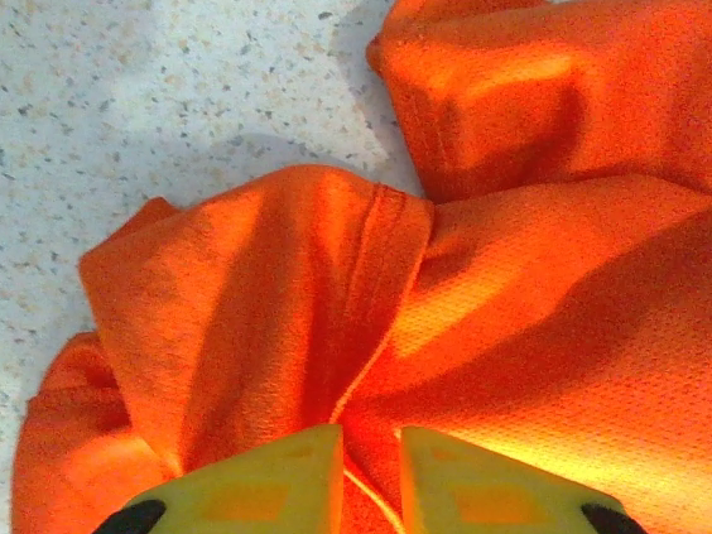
Question: Compute the depth difference, the point at column 412, row 149 minus the t-shirt at column 490, row 325. Give it in millimetres. Leave out the unit.
Answer: 28

Question: which is deeper the point at column 386, row 326 or the point at column 153, row 506
Answer: point at column 386, row 326

Question: Which one's further back, the point at column 106, row 400 or the point at column 501, row 486?
Answer: point at column 106, row 400

Question: Checking: how far is the point at column 99, row 452 from my camera right now? Give it in millimetres. Leave out the unit.
Answer: 140

Question: Estimate how far from the lens the point at column 38, row 423 is. Give it in millimetres. Leave out the unit.
Answer: 147

Question: What is the direct line distance between the point at column 501, row 486 and the point at column 153, row 506? Give it in millimetres. Leave out the unit.
Answer: 47

Question: Estimate how far the point at column 106, row 400 lies from the t-shirt at column 490, row 325 in the physical scene. Give it in millimetres. Leave out the unit.
Answer: 113

